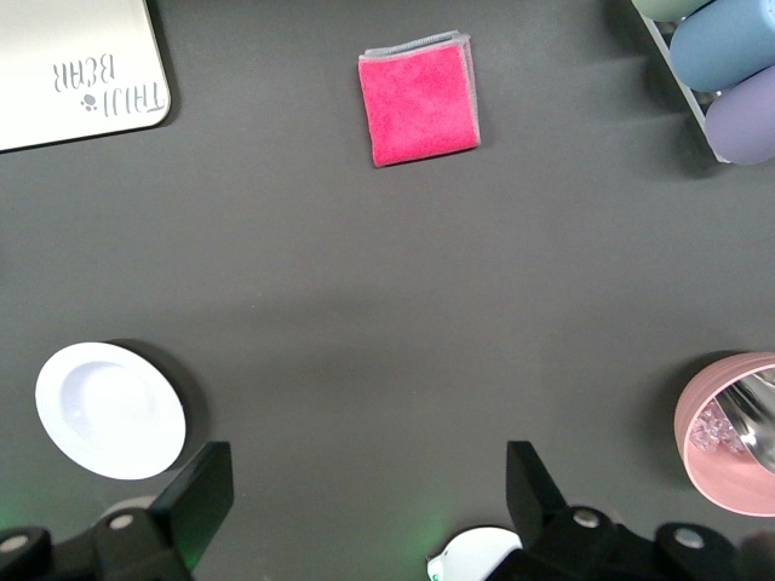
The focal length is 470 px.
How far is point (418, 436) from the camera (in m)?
0.65
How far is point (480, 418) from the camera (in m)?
0.63
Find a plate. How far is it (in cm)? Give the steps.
Position in the image: (109, 408)
Edges: (54, 354), (167, 467)
Span in the image = √((167 - 54)² + (467 - 354)²) = 160 px
True span ≈ 22.1 cm
Depth = focal length × true span / span in the image = 470 × 22.1 / 160 = 64.9 cm
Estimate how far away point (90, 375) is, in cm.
66.3
